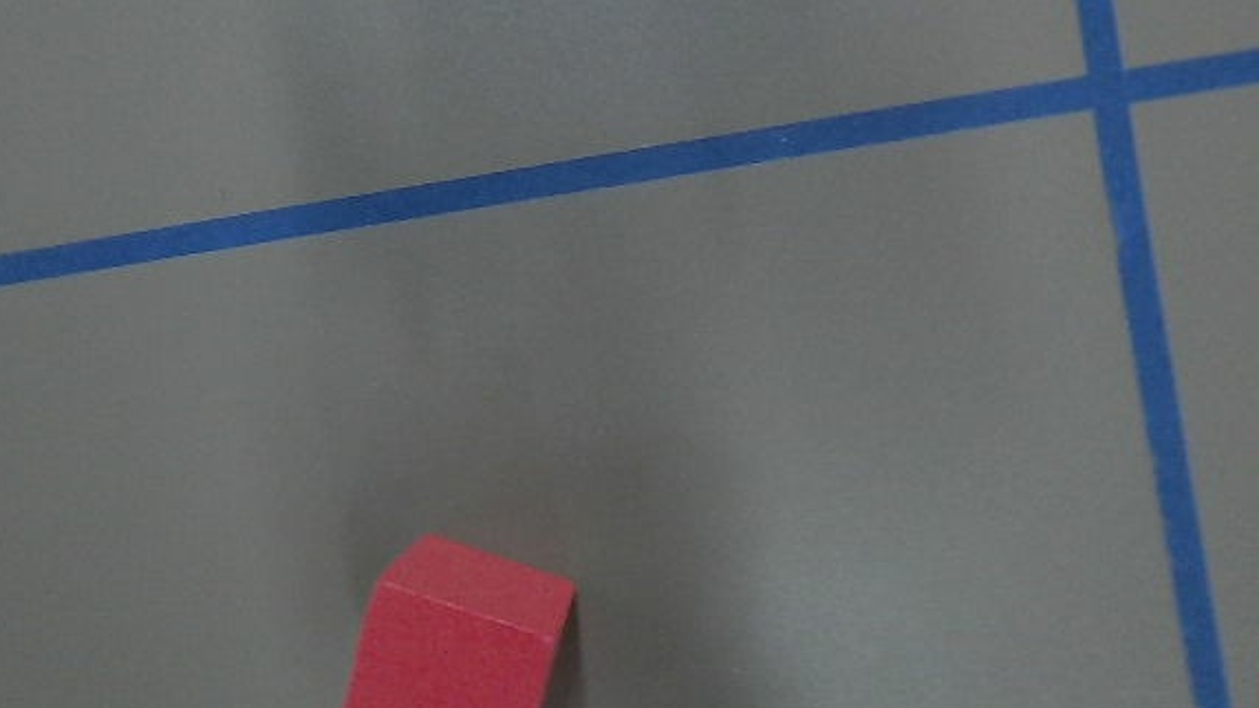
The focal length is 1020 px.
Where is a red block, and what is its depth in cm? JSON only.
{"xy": [461, 627], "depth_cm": 26.7}
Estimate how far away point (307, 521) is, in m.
0.32
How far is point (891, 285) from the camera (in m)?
0.30
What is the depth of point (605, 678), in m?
0.31
